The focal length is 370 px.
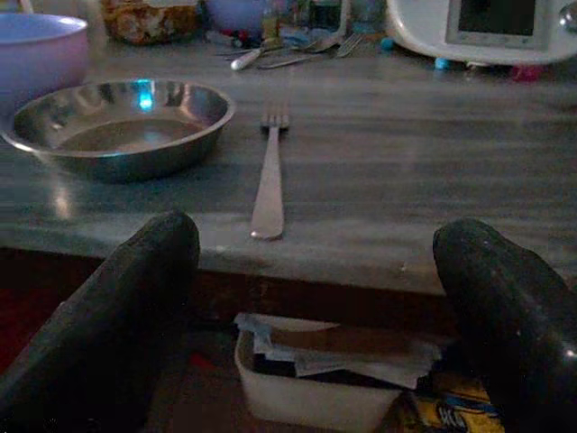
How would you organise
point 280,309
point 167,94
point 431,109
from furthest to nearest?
point 431,109
point 167,94
point 280,309

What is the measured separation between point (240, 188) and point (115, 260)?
0.525 feet

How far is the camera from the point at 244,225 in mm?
199

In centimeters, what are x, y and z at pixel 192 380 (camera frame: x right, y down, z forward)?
(-22.6, 39.4, 84.0)

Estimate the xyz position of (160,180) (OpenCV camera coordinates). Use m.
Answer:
(-0.082, -0.020, 0.232)

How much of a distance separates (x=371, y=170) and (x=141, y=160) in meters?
0.16

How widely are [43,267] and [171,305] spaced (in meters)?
0.15

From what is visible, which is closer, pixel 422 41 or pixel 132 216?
pixel 132 216

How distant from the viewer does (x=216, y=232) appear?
19.3 centimetres

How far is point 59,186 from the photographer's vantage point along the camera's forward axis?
0.22m

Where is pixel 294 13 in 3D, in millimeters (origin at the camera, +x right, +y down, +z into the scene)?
(10, -357, 648)

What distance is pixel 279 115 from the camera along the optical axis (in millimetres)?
340

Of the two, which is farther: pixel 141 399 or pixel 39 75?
pixel 39 75

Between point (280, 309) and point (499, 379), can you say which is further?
point (280, 309)

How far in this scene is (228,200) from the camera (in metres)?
0.22

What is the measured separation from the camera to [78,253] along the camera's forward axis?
18.5 centimetres

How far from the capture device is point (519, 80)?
45.8 cm

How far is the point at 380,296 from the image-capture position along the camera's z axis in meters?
0.18

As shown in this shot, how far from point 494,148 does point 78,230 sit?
12.26 inches

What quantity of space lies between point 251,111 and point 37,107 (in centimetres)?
17.0

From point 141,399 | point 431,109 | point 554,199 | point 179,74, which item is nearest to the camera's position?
point 141,399

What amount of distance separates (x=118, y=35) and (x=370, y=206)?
0.50 metres

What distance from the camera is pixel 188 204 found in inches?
8.36
